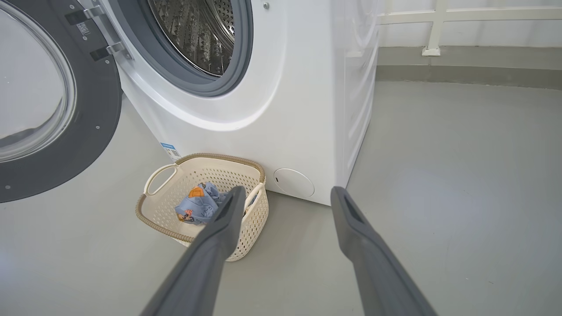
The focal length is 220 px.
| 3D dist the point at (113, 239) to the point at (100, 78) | 42.6 centimetres |
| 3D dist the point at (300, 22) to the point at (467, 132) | 65.3 centimetres |
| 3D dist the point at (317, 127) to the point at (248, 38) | 17.7 centimetres |
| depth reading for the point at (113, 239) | 58.4 centimetres |
